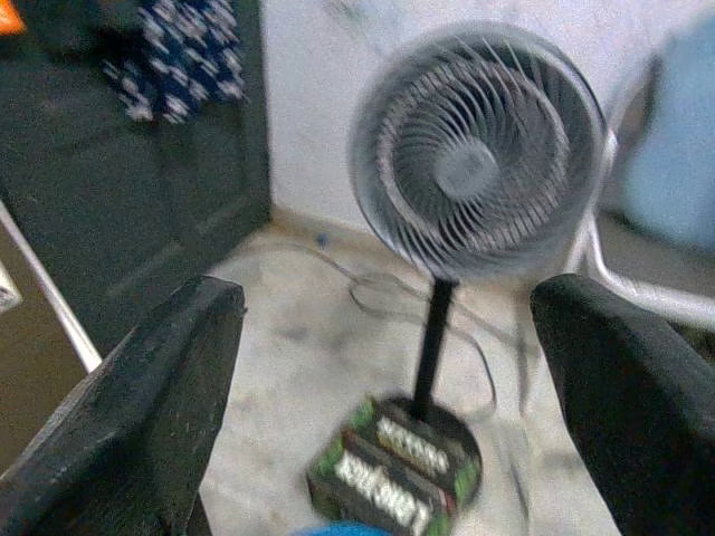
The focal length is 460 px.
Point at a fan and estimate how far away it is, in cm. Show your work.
Pixel: (480, 131)
Opposite edges: (352, 181), (544, 265)
Span in pixels = sqrt((544 - 352)^2 + (265 - 181)^2) = 210 px
Real span: about 22.2 cm
Distance = focal length * real span / span in pixels = 460 * 22.2 / 210 = 48.6 cm
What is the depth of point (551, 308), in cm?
9.5
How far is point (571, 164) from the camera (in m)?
0.44
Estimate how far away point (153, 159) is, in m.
1.05
